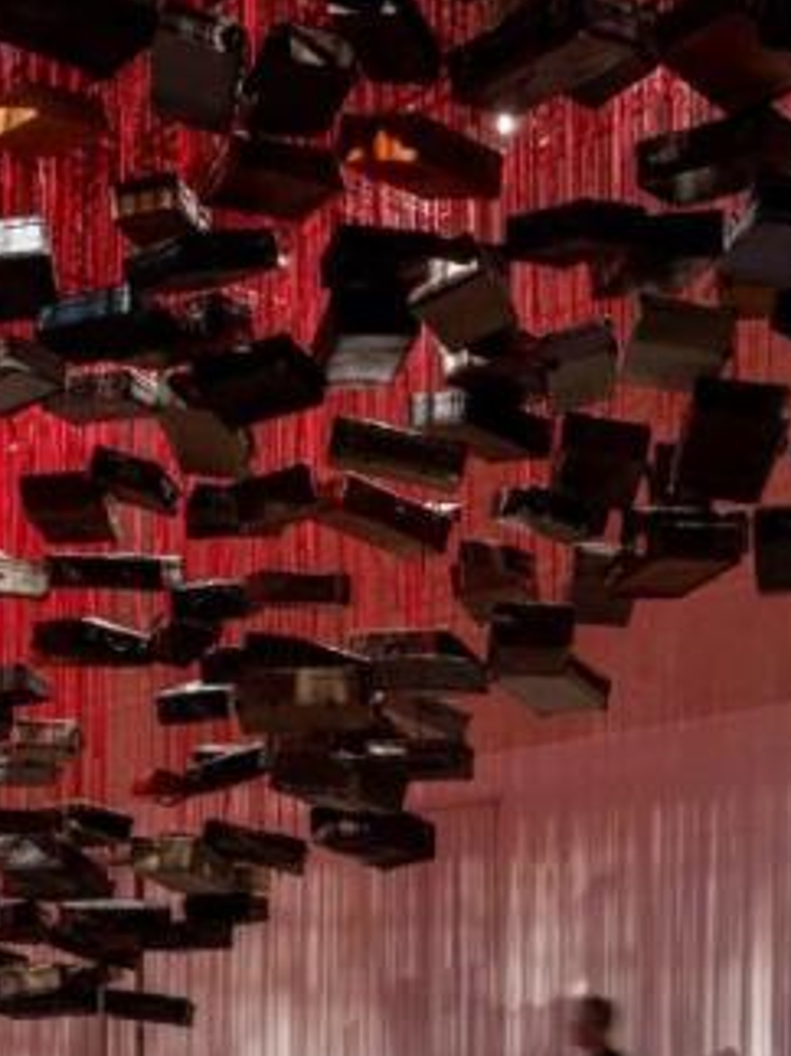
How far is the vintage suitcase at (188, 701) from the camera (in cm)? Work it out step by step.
Opposite edges: (153, 707), (234, 699)
Real size ≈ 36.4 cm
Size in pixels = √((234 - 153)² + (707 - 699)²) = 81 px
Focal length ≈ 2160 px
Depth = focal length · real size / size in pixels = 2160 · 36.4 / 81 = 970.7 cm
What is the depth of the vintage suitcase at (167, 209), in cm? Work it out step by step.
Opposite edges: (114, 221), (196, 194)
Real size ≈ 26.1 cm
Size in pixels = √((196 - 114)² + (221 - 194)²) = 86 px
Depth = focal length · real size / size in pixels = 2160 · 26.1 / 86 = 655.5 cm
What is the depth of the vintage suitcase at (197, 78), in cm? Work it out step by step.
Opposite edges: (196, 11), (196, 129)
Real size ≈ 31.6 cm
Size in pixels = 129 - 11 = 118 px
Depth = focal length · real size / size in pixels = 2160 · 31.6 / 118 = 578.4 cm
